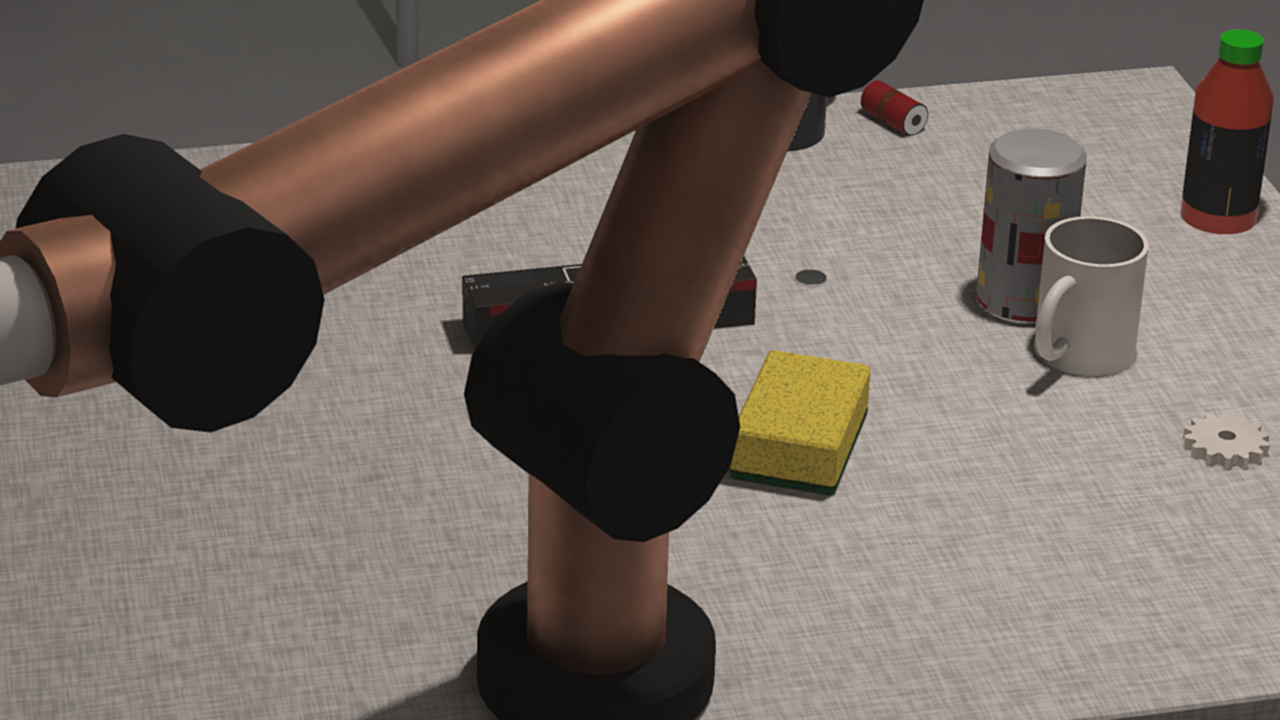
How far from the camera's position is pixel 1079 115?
250.1 centimetres

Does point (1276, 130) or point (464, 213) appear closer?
point (464, 213)

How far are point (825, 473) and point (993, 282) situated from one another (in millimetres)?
257

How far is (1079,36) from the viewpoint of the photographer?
13.731ft

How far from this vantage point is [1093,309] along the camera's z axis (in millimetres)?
2143

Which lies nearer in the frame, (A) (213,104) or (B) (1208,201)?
(B) (1208,201)

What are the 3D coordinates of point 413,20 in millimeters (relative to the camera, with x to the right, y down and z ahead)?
(-282, -422, 4024)

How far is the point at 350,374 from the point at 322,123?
60.7cm

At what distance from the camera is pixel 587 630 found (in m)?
1.80

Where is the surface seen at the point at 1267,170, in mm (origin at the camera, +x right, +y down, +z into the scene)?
(752, -227, 3878)

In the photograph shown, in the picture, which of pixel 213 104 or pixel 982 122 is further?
pixel 213 104

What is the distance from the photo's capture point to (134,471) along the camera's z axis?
2.04 meters

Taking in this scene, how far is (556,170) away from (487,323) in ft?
1.79

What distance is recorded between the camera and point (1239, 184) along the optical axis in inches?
91.42

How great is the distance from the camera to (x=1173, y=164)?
243.5 centimetres

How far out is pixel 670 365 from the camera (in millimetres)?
1714

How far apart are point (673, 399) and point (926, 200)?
701 mm

